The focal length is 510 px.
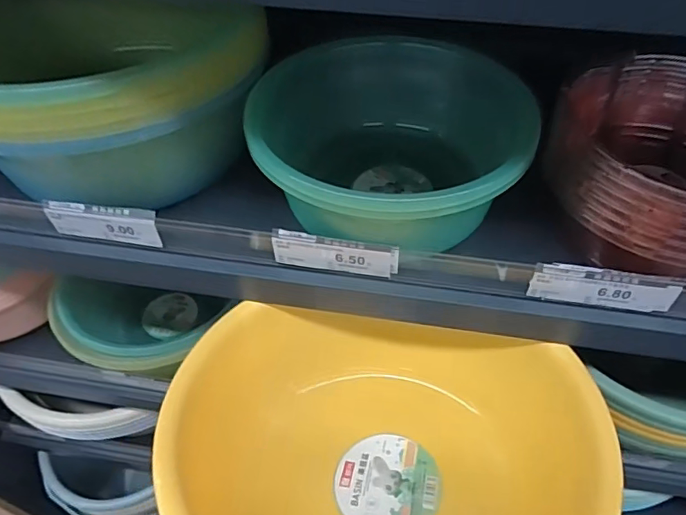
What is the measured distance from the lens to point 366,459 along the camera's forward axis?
1.583 ft

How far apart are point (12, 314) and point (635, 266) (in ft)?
2.458

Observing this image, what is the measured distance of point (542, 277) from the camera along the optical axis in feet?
1.311

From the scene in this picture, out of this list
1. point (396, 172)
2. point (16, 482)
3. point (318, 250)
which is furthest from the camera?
point (16, 482)

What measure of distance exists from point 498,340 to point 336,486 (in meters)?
0.198

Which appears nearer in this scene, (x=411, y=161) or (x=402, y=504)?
(x=402, y=504)

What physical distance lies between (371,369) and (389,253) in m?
0.154

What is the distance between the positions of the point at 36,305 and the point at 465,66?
0.633m

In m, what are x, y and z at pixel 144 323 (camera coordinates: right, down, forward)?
(-0.287, 0.096, 0.767)

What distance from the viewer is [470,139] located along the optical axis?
1.617ft

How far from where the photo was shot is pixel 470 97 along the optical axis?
0.477 m

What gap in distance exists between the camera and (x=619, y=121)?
428 millimetres

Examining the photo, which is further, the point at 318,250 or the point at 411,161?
the point at 411,161

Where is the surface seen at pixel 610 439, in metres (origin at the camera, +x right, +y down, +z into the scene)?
(0.195, 0.132, 0.362)

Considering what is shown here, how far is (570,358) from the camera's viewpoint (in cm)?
41.9

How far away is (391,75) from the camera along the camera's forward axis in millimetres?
475

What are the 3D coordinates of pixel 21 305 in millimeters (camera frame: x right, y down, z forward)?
(-427, 64, 711)

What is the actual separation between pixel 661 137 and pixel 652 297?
0.481 feet

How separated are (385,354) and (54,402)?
65.5cm

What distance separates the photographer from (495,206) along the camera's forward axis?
459 millimetres

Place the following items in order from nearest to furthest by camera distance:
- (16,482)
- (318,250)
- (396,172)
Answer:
(318,250), (396,172), (16,482)

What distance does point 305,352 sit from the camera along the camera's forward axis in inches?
19.94
